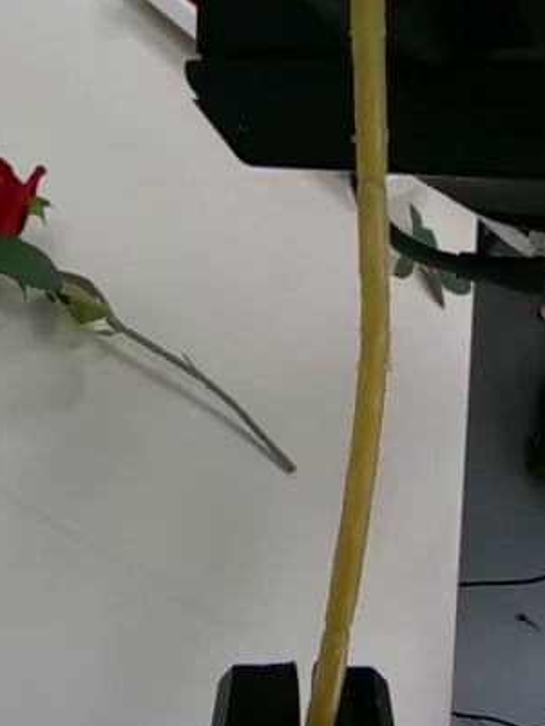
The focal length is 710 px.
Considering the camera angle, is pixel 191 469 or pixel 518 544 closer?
pixel 191 469

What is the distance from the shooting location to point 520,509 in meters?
2.139

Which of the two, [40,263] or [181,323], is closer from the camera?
[40,263]

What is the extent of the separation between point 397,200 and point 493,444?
156.4 centimetres

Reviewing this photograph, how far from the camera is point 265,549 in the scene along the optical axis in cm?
46.9

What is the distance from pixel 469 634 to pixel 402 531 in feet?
4.427

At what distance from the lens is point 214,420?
1.610ft

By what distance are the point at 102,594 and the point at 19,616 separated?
4.5cm

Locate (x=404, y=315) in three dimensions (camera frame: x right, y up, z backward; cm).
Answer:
(13.5, 4.8, -71.6)

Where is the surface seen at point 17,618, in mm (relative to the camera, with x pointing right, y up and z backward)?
(-123, -124, -355)

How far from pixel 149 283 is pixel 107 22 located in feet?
0.883

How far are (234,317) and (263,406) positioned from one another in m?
0.074

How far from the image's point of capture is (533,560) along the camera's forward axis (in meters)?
2.070

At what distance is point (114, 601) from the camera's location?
0.389m

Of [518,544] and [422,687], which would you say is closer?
[422,687]

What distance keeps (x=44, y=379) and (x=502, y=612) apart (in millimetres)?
1750

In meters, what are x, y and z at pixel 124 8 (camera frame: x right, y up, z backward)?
(-0.135, 0.324, -0.637)

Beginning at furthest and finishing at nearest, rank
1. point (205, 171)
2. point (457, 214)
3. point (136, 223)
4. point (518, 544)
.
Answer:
point (518, 544) → point (457, 214) → point (205, 171) → point (136, 223)

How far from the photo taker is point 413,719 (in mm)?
488

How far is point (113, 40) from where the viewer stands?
0.606 m

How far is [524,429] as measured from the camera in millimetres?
2381

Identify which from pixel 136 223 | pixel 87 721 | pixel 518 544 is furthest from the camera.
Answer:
pixel 518 544

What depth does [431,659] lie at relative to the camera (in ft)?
1.719
